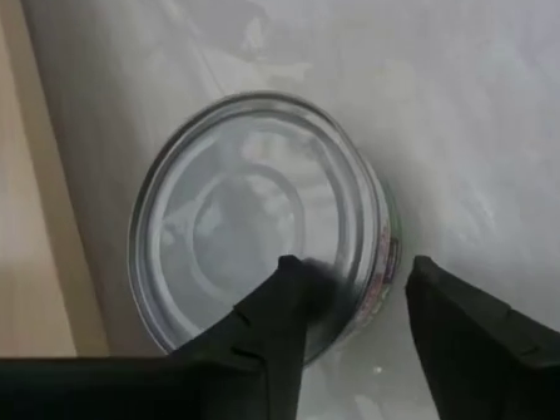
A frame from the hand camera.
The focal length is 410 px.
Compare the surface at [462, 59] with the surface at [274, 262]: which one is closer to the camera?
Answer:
It looks like the surface at [274, 262] is nearer.
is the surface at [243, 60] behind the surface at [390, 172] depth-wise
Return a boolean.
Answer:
True
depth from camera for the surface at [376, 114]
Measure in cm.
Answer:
That's 15 centimeters.
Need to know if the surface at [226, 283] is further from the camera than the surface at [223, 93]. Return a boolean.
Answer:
False
